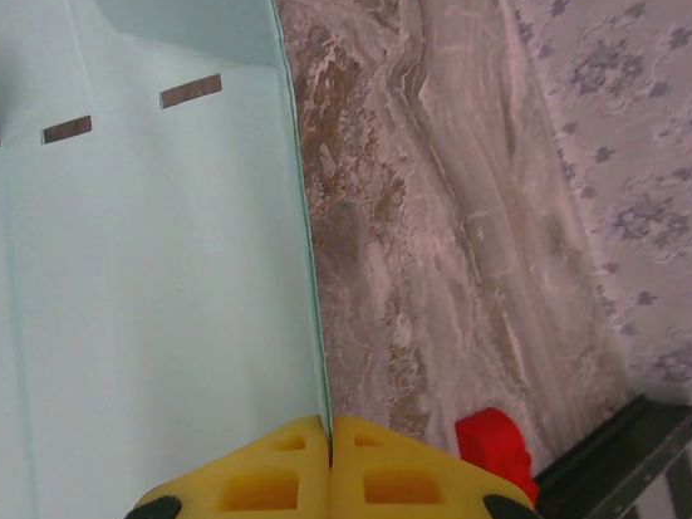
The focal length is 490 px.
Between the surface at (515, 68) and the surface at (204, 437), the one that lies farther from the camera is the surface at (515, 68).
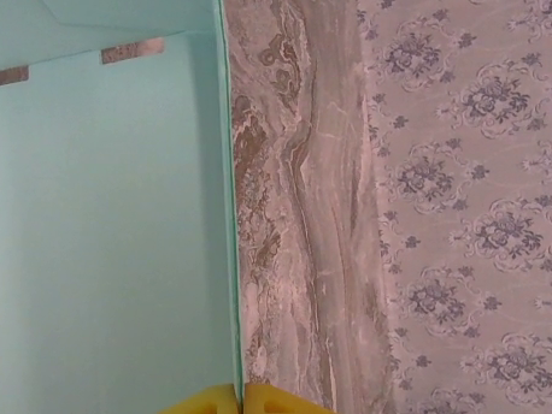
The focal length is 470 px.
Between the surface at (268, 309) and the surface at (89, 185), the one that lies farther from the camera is the surface at (268, 309).
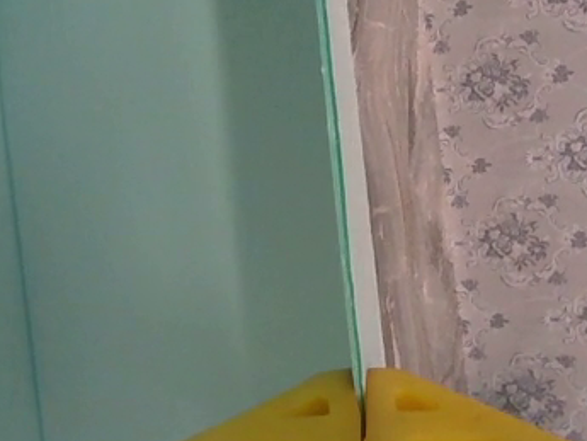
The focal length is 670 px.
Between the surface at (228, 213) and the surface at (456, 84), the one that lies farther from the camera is the surface at (456, 84).
